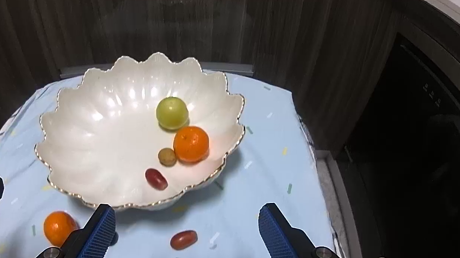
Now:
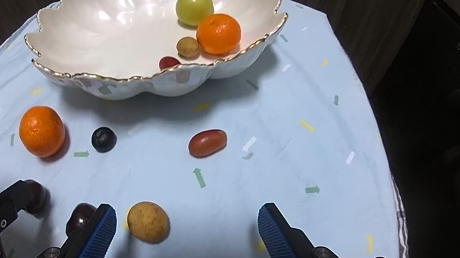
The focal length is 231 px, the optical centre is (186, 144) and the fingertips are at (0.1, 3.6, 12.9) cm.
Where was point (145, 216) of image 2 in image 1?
out of view
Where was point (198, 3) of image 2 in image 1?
[174, 110]
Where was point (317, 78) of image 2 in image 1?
[274, 170]
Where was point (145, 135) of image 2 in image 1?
[138, 234]
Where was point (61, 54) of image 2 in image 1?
[64, 159]
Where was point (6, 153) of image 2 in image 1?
[29, 239]
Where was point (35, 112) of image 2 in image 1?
[55, 218]
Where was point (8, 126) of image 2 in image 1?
[27, 217]
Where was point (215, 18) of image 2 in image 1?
[188, 132]
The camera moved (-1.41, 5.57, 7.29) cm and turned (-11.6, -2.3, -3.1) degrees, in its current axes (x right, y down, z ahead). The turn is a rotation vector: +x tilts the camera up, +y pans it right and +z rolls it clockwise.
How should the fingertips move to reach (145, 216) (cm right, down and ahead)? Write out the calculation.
Match in image 1: out of view, so can't triangulate
Estimated depth ≈ 13.6 cm
Right of the camera ≈ -2.5 cm
Down from the camera ≈ 4.4 cm
Offset = (right, down, depth) − fingertips = (-2.5, 4.4, 13.6) − (0.1, 3.6, 12.9) = (-2.6, 0.8, 0.7) cm
Is that point where the fingertips would close? maybe
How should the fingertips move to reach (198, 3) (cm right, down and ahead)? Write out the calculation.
Match in image 1: (174, 110)
Lens distortion: too large to triangulate
Estimated depth ≈ 23.3 cm
Right of the camera ≈ 1.3 cm
Down from the camera ≈ -16.7 cm
Offset = (right, down, depth) − fingertips = (1.3, -16.7, 23.3) − (0.1, 3.6, 12.9) = (1.2, -20.3, 10.4) cm
Is that point where the fingertips would close? no
